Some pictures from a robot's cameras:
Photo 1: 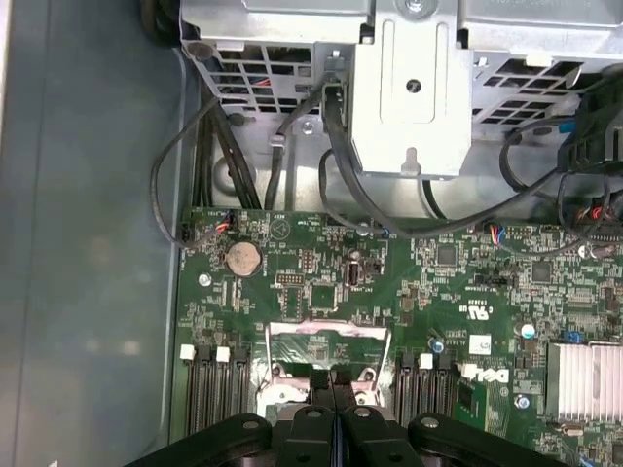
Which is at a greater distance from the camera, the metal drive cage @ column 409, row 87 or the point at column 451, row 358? point at column 451, row 358
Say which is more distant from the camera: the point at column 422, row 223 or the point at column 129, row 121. point at column 422, row 223
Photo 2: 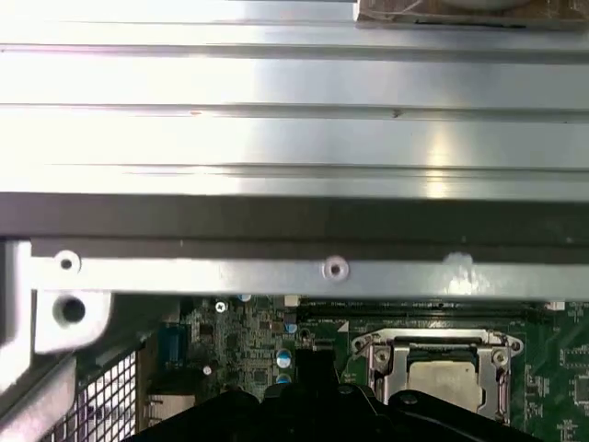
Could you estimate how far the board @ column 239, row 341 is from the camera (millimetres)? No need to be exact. 215
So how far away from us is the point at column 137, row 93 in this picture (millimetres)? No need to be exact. 238
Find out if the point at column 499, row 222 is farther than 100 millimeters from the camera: no
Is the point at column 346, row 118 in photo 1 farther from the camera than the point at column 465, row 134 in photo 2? no
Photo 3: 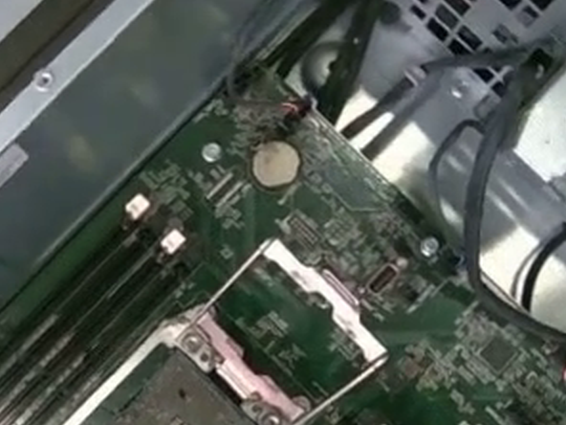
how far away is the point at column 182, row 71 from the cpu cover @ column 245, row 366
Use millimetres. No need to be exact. 118
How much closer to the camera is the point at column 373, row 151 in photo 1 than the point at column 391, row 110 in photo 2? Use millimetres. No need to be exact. 87
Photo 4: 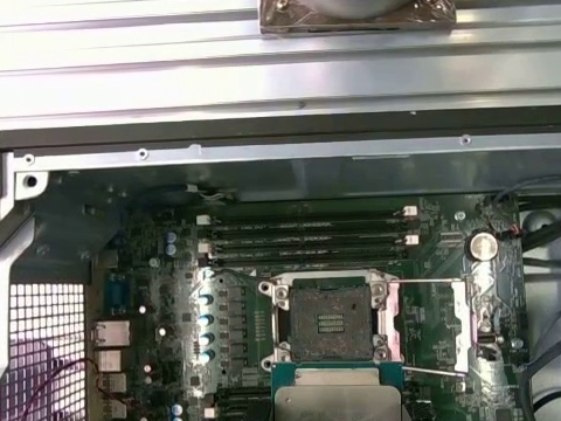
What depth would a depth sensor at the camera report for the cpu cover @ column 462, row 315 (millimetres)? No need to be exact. 298
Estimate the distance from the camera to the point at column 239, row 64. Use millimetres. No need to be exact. 391
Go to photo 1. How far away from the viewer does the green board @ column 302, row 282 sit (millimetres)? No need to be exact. 234
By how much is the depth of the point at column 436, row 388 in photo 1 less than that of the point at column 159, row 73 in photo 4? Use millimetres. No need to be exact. 168
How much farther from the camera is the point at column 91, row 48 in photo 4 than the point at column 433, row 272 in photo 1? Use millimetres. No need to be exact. 168
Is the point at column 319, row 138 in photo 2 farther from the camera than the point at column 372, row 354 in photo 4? no
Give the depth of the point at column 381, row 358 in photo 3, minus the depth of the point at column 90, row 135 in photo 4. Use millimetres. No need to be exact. 110
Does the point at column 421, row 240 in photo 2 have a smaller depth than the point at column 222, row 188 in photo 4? yes
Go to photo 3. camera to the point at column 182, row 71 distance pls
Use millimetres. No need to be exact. 278
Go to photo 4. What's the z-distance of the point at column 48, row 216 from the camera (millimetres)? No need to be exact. 233
